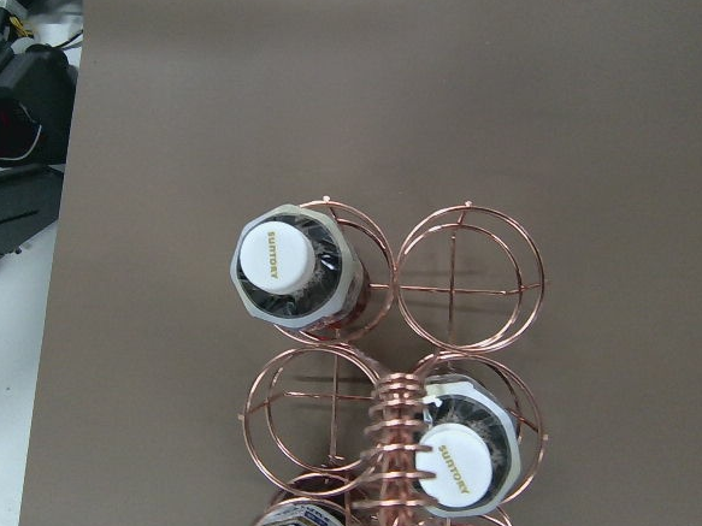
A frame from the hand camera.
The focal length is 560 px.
### Find the distance between the coiled handle at x=389, y=448 and the camera. (in centimeters) A rough figure will do.
26 centimetres.

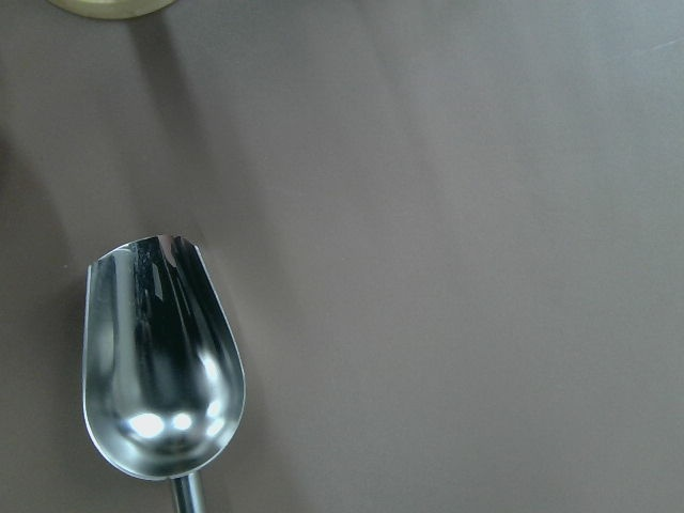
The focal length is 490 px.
### Find the distance between the spot at x=480, y=469 and the camera. (in centimeters) A rough figure will do.
35 centimetres.

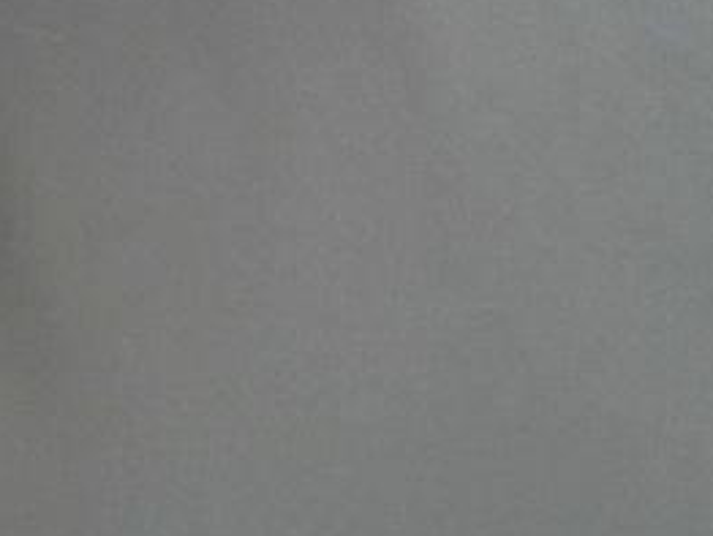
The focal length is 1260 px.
### Find the distance between the spot at x=706, y=295 and the camera. (in centimeters) A rough figure will do.
37 centimetres.

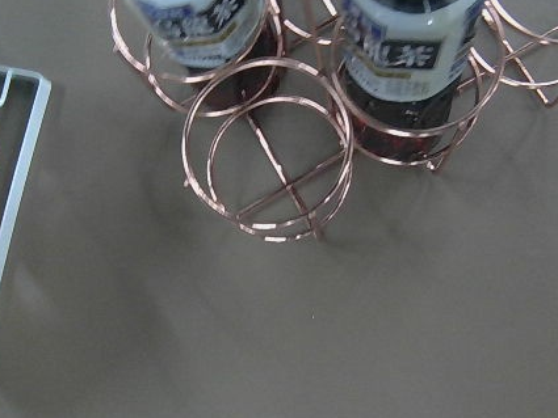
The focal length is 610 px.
### Find the distance between the basket at x=271, y=157 and the camera. (in centimeters) A rough figure will do.
42 centimetres.

